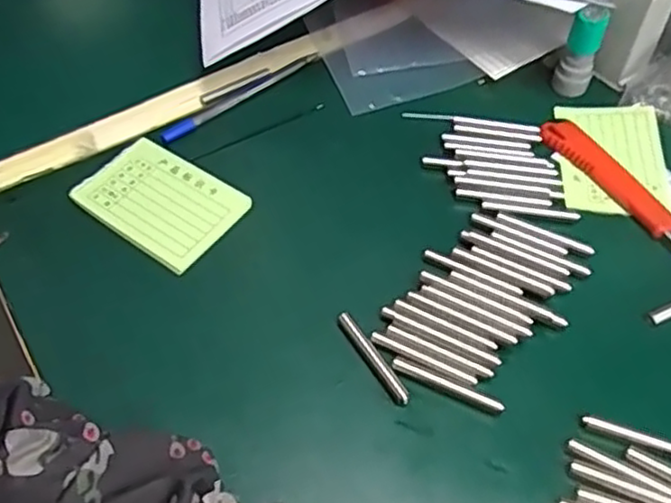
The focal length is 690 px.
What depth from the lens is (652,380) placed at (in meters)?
0.369

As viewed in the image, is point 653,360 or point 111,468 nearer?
point 111,468

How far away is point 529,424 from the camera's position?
0.350m

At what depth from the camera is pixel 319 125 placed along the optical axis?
48.4 cm

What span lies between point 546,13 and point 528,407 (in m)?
0.306

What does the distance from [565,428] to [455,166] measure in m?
0.179

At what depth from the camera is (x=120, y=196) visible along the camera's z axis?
1.429 feet

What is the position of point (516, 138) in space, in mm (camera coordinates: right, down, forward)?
(122, -78, 471)

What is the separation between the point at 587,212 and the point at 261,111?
0.232m

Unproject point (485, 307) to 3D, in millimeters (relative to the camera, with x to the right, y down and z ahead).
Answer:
(81, 30, 384)

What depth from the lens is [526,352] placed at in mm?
371

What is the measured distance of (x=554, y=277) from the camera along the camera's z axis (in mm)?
400

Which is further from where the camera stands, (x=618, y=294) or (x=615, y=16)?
(x=615, y=16)

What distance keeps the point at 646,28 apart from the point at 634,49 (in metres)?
0.016

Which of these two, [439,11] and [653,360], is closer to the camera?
[653,360]

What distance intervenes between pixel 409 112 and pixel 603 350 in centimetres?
21.1

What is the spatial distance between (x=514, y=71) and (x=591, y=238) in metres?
0.153

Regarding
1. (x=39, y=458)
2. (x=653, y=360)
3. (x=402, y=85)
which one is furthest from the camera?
(x=402, y=85)

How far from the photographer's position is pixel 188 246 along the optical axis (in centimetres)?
41.4

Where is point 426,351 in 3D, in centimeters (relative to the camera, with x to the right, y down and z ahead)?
(4.7, 5.2, 37.1)

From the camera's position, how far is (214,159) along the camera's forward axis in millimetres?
467

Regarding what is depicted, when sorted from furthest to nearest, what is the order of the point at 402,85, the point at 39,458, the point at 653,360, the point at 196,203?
the point at 402,85 > the point at 196,203 > the point at 653,360 > the point at 39,458

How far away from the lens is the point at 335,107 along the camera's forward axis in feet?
1.624
